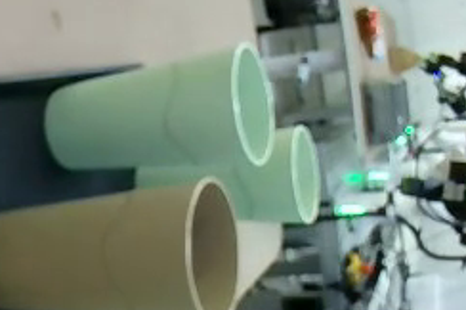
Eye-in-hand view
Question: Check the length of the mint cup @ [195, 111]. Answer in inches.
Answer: 6.8 inches

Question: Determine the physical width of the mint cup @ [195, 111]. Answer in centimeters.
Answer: 7.1 centimeters

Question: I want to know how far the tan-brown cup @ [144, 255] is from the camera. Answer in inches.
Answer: 14.8 inches

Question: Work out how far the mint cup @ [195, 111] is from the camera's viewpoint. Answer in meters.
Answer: 0.465 meters

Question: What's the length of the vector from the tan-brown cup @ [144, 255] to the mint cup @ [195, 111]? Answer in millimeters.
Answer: 129 millimeters

